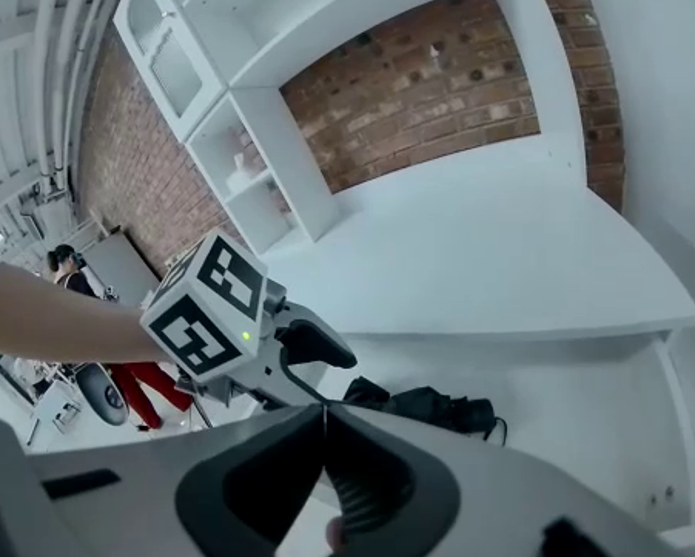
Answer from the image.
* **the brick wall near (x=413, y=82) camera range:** 60.7cm.
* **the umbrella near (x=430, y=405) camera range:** 24.5cm.
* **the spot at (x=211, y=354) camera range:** 13.0cm.
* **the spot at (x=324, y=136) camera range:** 80.8cm.
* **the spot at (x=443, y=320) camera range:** 27.2cm.
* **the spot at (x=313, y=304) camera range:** 43.3cm.
